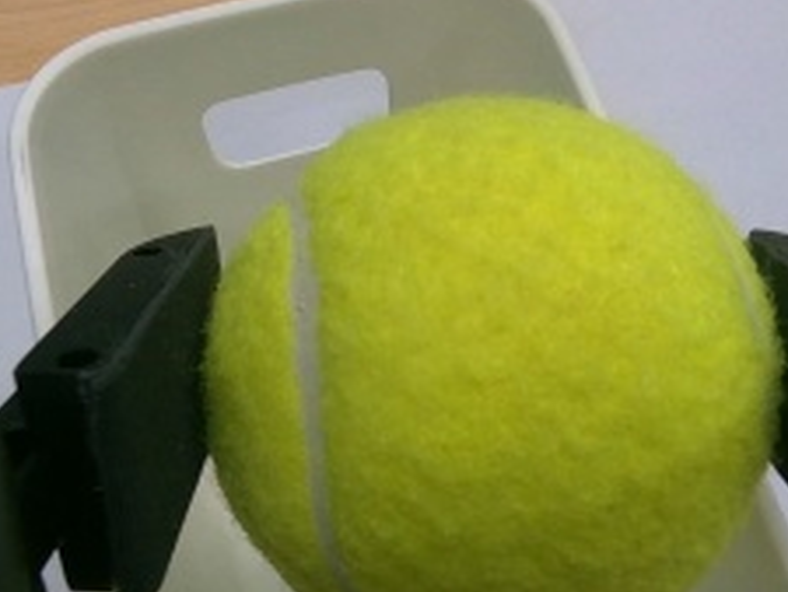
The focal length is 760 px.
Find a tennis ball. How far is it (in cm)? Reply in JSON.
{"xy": [495, 355], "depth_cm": 7.7}
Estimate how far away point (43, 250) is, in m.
0.123
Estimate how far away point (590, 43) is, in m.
0.260
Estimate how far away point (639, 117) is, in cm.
24.8
